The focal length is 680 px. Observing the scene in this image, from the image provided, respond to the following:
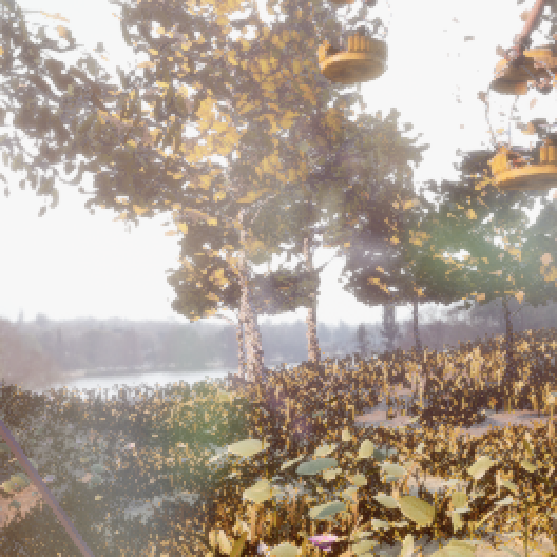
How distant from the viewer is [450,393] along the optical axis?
105 feet

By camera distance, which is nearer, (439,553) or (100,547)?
(439,553)

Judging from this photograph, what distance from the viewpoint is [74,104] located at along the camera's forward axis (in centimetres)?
2754

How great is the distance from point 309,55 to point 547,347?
82.7ft

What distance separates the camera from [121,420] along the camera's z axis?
86.4 feet

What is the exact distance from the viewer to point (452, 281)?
33948 mm

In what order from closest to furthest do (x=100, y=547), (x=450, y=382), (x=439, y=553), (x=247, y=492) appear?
(x=439, y=553) < (x=247, y=492) < (x=100, y=547) < (x=450, y=382)

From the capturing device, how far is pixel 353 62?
16.1m

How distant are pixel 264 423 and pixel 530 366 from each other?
49.4ft

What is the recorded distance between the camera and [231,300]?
4773 cm

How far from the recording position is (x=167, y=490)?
779 inches

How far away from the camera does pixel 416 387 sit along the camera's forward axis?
34987 millimetres

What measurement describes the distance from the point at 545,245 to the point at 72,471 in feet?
73.3

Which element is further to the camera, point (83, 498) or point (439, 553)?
point (83, 498)

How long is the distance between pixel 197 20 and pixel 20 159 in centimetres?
1385

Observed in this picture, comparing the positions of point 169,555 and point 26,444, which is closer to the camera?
point 169,555

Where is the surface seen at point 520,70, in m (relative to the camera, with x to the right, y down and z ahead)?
(5.17, -4.45, 14.08)

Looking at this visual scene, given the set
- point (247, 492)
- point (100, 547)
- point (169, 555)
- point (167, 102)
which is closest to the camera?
point (247, 492)

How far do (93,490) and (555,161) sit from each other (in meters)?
15.3

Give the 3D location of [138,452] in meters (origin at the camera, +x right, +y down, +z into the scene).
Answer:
(-5.00, 6.22, 24.73)

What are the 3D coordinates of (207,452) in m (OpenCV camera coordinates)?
(-2.40, 5.96, 23.63)

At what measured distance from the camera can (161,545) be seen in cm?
1398

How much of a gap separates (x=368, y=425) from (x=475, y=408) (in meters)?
4.62
